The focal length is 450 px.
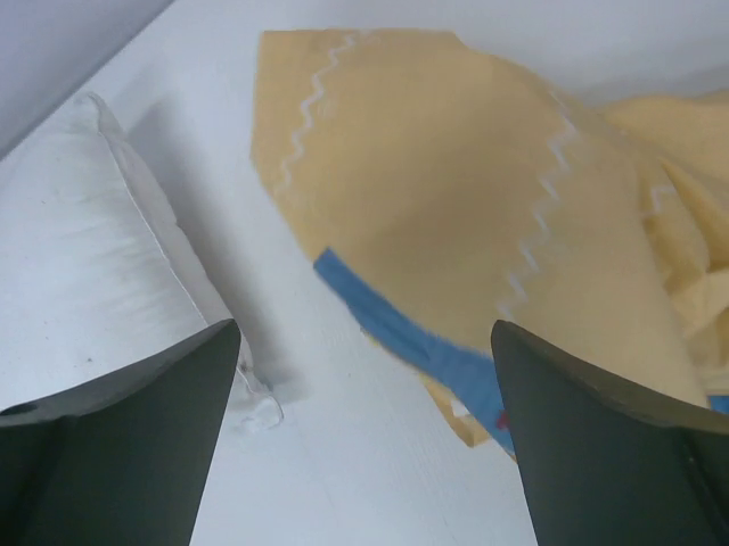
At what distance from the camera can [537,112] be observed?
0.818ft

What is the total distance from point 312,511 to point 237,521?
117 mm

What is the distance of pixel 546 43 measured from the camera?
0.341 meters

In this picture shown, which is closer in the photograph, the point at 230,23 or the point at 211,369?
the point at 211,369

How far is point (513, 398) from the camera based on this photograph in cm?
12.8

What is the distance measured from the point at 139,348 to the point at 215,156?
8.51 inches

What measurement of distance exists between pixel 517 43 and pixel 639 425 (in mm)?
358

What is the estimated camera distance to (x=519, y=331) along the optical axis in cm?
13.0

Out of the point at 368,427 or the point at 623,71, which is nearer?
the point at 623,71

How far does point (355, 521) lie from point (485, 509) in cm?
14.5

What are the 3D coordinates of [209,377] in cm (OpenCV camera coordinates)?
(-4.3, 2.7, 12.2)

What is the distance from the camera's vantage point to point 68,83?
54.7 cm

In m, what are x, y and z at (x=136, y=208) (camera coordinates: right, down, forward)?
(-0.197, -0.060, 0.379)

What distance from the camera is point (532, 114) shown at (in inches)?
9.83

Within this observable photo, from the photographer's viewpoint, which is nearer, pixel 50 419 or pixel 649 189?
pixel 50 419

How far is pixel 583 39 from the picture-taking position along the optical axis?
332mm

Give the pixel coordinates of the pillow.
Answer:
(85, 250)

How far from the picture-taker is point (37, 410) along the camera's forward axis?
7.3 centimetres
